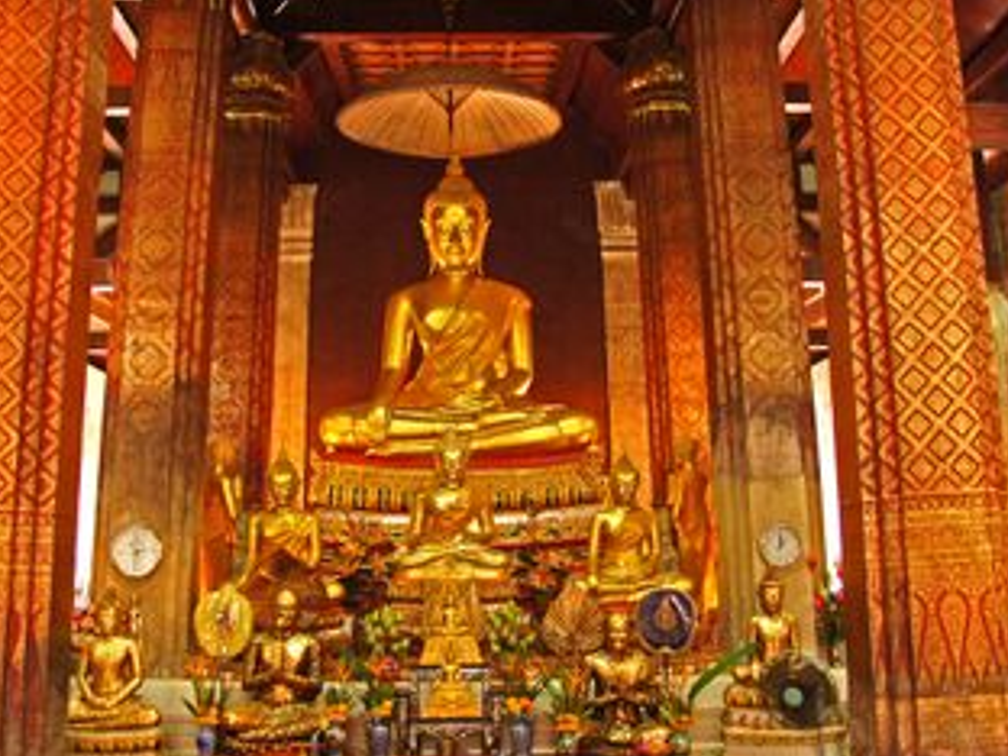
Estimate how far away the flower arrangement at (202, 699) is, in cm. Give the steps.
Edges: (205, 671), (205, 723)
Real size: about 27.6 cm
Size in pixels = 723 - 671 = 52 px
Focal length: about 1230 px
Distance = focal length * real size / size in pixels = 1230 * 27.6 / 52 = 652.8 cm
